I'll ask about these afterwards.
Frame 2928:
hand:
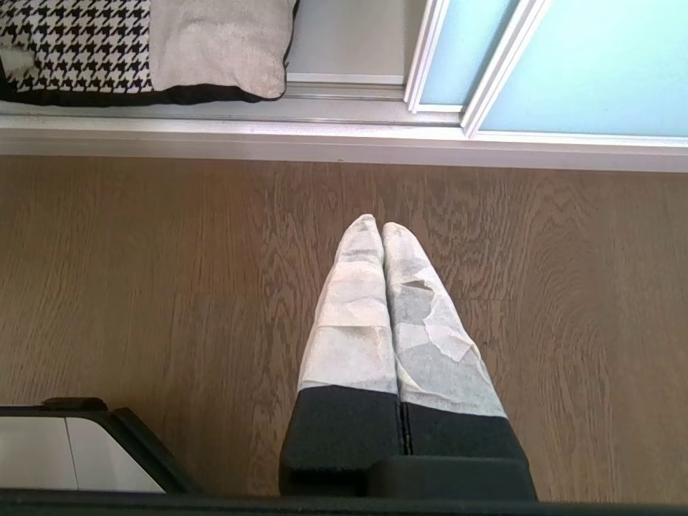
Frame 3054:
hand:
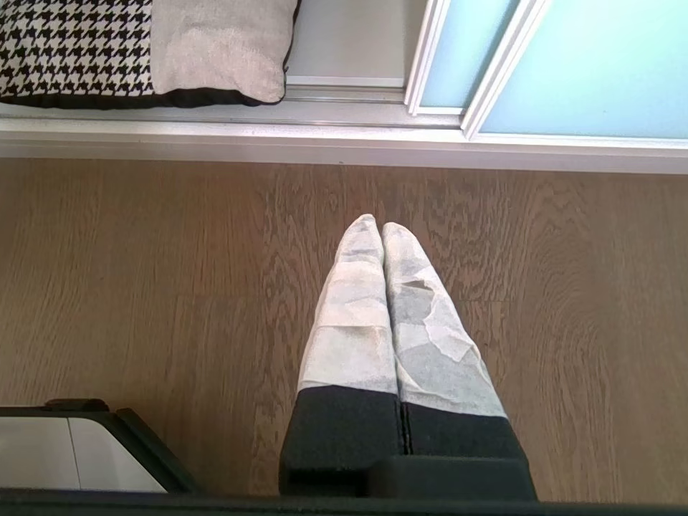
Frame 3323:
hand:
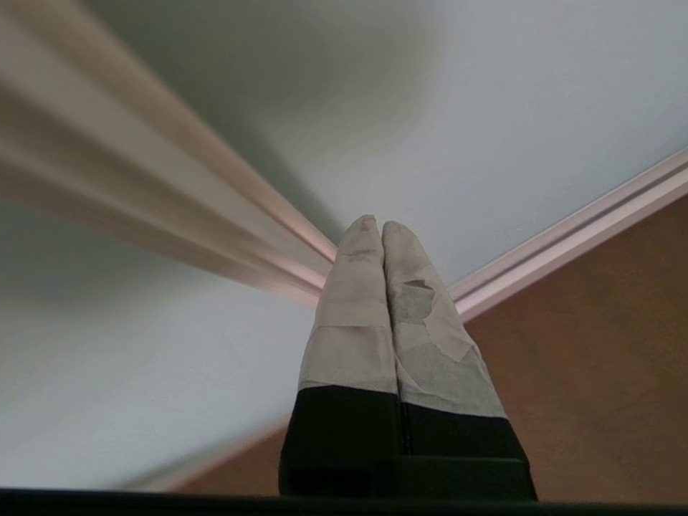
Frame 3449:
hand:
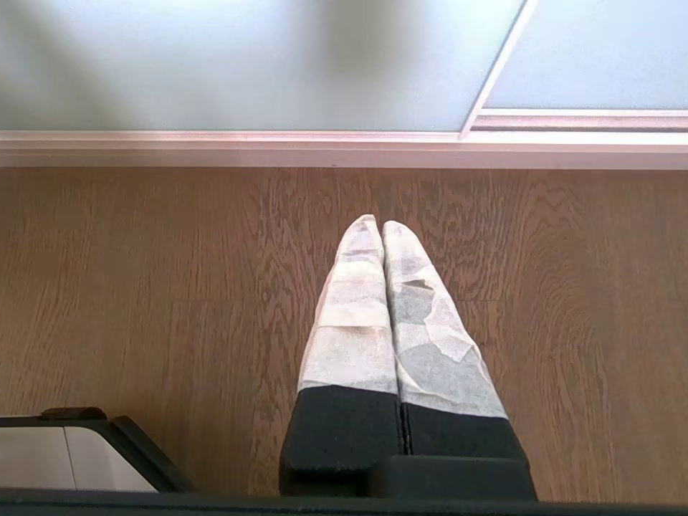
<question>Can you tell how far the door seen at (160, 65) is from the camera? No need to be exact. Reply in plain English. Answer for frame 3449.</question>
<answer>57 cm.</answer>
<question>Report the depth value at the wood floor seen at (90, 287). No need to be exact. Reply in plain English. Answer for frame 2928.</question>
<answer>Looks like 72 cm.</answer>
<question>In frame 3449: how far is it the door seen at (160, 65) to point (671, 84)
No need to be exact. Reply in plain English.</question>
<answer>approx 66 cm</answer>
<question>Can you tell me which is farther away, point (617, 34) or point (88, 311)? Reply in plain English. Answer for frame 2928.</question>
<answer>It's point (88, 311).</answer>
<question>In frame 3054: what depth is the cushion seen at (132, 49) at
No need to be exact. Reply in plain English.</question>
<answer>62 cm or so.</answer>
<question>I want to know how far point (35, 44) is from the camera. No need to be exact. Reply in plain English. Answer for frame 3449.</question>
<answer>52 cm.</answer>
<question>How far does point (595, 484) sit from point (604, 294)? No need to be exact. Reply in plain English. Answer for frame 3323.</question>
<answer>It comes to 30 cm.</answer>
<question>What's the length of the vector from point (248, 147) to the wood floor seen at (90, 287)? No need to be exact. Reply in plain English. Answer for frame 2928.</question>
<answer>~34 cm</answer>
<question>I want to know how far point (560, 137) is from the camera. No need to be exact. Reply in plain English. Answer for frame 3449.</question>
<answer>Point (560, 137) sits about 73 cm away.</answer>
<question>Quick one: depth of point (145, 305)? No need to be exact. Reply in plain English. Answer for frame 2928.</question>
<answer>72 cm.</answer>
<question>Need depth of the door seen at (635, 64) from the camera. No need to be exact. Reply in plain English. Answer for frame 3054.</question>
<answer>Roughly 56 cm.</answer>
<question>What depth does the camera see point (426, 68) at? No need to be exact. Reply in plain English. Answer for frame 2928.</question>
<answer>Close to 64 cm.</answer>
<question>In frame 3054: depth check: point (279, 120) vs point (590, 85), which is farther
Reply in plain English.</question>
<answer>I'd go with point (279, 120).</answer>
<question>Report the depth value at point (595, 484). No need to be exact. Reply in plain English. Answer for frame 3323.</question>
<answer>72 cm or so.</answer>
